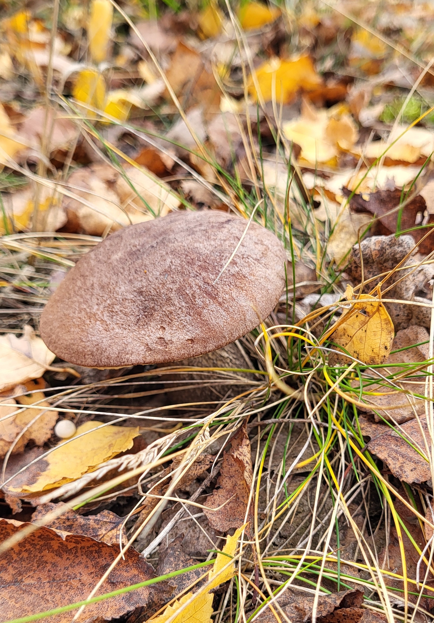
The real-world length of the brown mushroom cap comes to approximately 9 cm.
Along the camera's viewing axis, the brown mushroom cap is 18 cm out.
